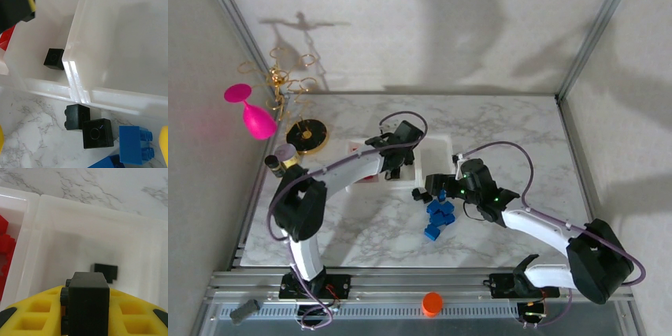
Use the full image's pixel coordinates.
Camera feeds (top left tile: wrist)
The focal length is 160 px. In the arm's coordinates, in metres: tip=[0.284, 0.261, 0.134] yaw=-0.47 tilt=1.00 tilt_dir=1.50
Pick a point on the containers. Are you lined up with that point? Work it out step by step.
Containers: at (133, 95)
Spot straight below the gripper: (121, 139)
Offset right in the image ≈ 0.016 m
Offset up in the image ≈ 0.041 m
Image right, in the arm's axes = (cos(yaw), sin(yaw)) = (cos(-0.47), sin(-0.47)) = (0.892, -0.453)
Image up, in the arm's axes = (-sin(yaw), cos(yaw)) = (0.453, 0.892)
Move = offset right × image right + offset up × image up = 0.016 × (0.892, -0.453) + 0.041 × (0.453, 0.892) = (0.033, 0.029) m
New position = tip + move = (0.284, 0.261) + (0.033, 0.029) = (0.317, 0.290) m
Length of the move = √(0.033² + 0.029²) = 0.044 m
Lined up (within 0.02 m)? 0.044 ≥ 0.02, so no
